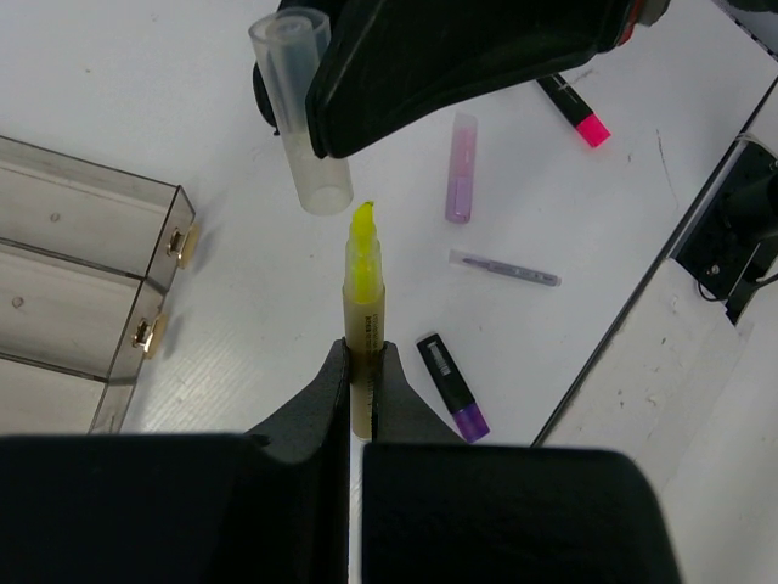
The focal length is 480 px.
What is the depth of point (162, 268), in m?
0.386
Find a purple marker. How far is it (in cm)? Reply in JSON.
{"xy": [466, 124], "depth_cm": 50.4}
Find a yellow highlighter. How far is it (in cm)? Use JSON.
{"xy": [362, 286], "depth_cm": 11.7}
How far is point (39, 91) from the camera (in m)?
0.426
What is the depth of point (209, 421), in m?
0.410
